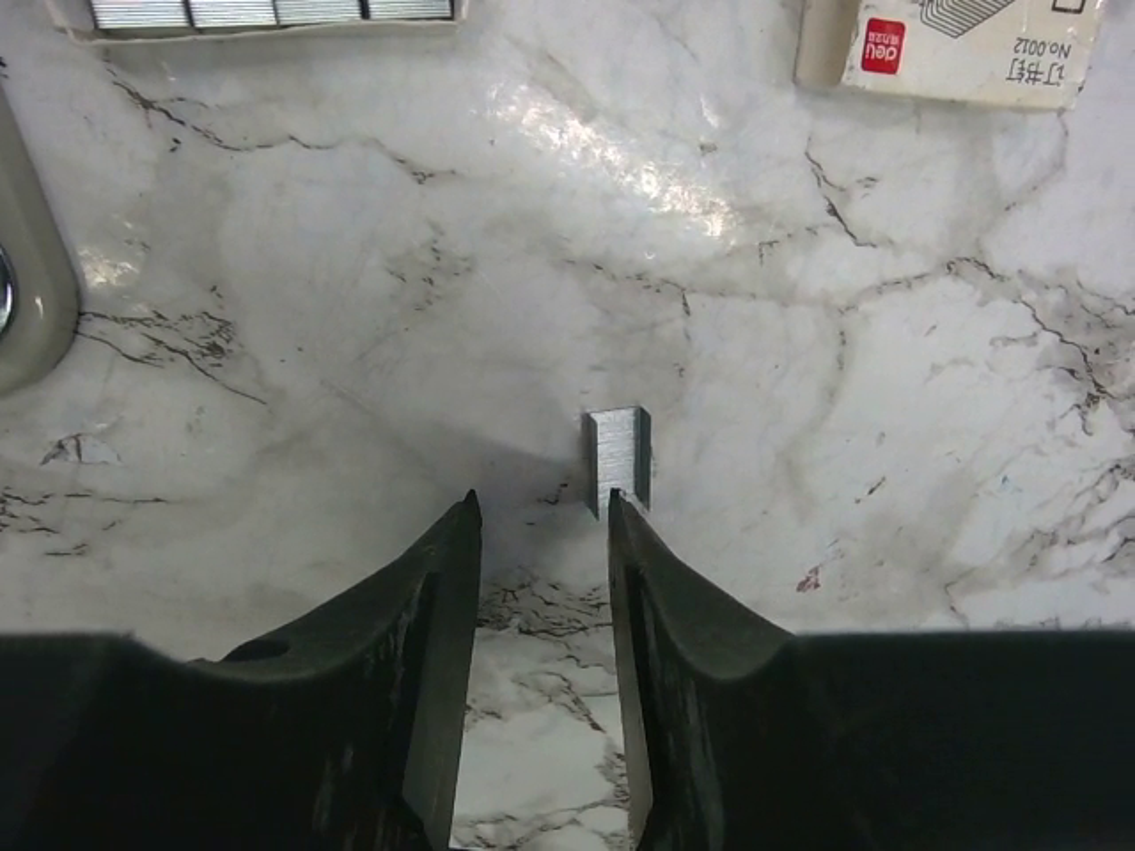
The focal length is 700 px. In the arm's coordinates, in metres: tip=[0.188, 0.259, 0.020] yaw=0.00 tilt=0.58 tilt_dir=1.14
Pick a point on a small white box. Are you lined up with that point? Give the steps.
Small white box: at (1018, 54)
Where the gripper would land: (535, 505)
Error right in the picture ≈ 0.093 m
Error up in the picture ≈ 0.091 m
Picture right, in the arm's axes = (cos(yaw), sin(yaw)) = (cos(0.00), sin(0.00)) = (1.000, 0.000)
Picture up, in the arm's axes = (-sin(yaw), cos(yaw)) = (0.000, 1.000)
Move = error right × picture right + error up × picture up = 0.093 × (1.000, 0.000) + 0.091 × (0.000, 1.000) = (0.093, 0.091) m
Goal = tip + move = (0.188, 0.259) + (0.093, 0.091) = (0.281, 0.350) m
Distance to move = √(0.093² + 0.091²) = 0.130 m
Lined up (within 0.02 m)? 0.130 ≥ 0.02, so no
